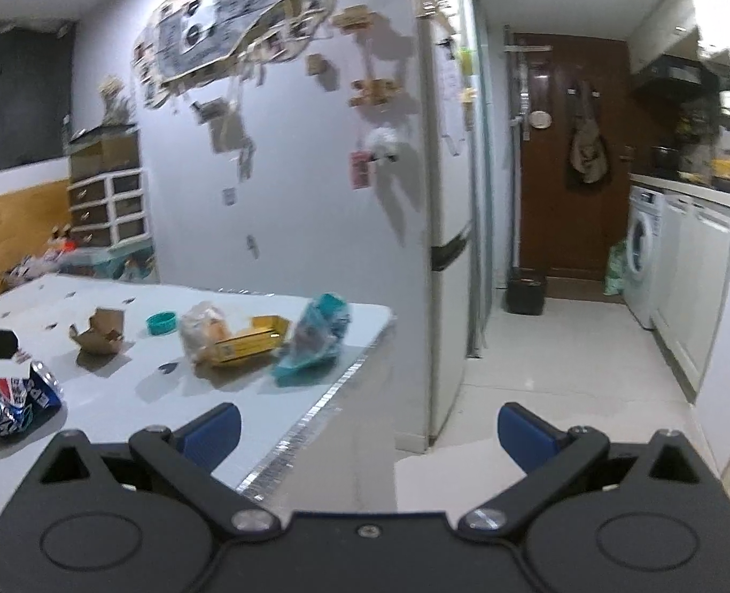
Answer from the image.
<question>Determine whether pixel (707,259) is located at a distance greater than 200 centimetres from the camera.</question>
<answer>No</answer>
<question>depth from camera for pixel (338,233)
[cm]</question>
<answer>The camera is 115.7 centimetres from pixel (338,233).</answer>
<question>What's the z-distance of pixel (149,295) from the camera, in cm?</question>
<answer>71.2 centimetres.</answer>
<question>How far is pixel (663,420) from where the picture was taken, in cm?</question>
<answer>That's 124.1 centimetres.</answer>
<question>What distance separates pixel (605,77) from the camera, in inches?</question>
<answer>I'd estimate 88.1 inches.</answer>
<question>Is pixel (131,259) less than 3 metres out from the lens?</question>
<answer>Yes</answer>
